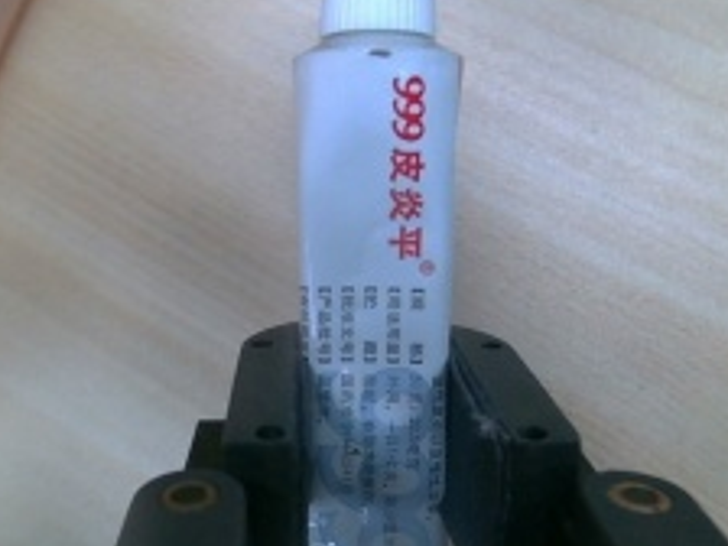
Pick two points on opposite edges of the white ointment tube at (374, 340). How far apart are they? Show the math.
Physical span: about 1.8 cm
Opposite edges: (305, 339), (448, 343)
Span in pixels = sqrt((448 - 305)^2 + (343 - 339)^2) = 143 px
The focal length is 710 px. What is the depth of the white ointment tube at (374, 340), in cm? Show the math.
Depth = focal length * physical span / span in pixels = 710 * 1.8 / 143 = 8.9 cm
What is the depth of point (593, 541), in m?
0.068
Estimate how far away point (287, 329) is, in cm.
12.6
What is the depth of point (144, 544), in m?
0.064
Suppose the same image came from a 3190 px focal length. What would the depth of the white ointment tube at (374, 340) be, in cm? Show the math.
Depth = focal length * physical span / span in pixels = 3190 * 1.8 / 143 = 40.2 cm
